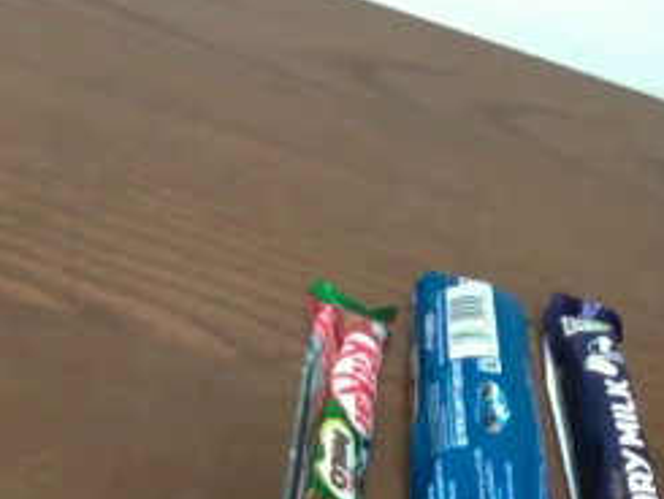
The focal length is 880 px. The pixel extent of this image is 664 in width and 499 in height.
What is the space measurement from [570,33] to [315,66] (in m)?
0.20

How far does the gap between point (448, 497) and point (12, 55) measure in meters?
0.31

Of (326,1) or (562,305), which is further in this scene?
(326,1)

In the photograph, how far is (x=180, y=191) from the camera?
0.39 m

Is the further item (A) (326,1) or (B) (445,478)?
(A) (326,1)

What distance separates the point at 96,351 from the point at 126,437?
39mm

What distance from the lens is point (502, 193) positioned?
17.90 inches

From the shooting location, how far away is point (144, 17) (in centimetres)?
50.5

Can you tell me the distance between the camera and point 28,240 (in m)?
0.35

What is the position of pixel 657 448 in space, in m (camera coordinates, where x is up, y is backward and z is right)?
(-0.079, -0.335, 0.130)

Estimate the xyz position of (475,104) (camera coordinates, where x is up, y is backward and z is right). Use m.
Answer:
(0.086, -0.523, 0.086)

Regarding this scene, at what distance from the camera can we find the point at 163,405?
300 millimetres

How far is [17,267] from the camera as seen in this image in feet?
1.10

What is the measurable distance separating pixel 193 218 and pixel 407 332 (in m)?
0.10

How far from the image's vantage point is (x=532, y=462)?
0.857 ft

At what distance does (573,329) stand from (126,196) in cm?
19.2

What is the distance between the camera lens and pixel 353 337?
0.981 ft

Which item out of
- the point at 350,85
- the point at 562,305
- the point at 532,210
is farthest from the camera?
the point at 350,85

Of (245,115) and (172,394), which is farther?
(245,115)

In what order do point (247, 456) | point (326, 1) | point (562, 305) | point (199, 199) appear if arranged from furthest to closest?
point (326, 1)
point (199, 199)
point (562, 305)
point (247, 456)

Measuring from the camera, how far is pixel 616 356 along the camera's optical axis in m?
0.33

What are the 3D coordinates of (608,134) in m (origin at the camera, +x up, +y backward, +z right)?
(0.072, -0.539, 0.173)

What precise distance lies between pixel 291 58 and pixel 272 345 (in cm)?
22.9
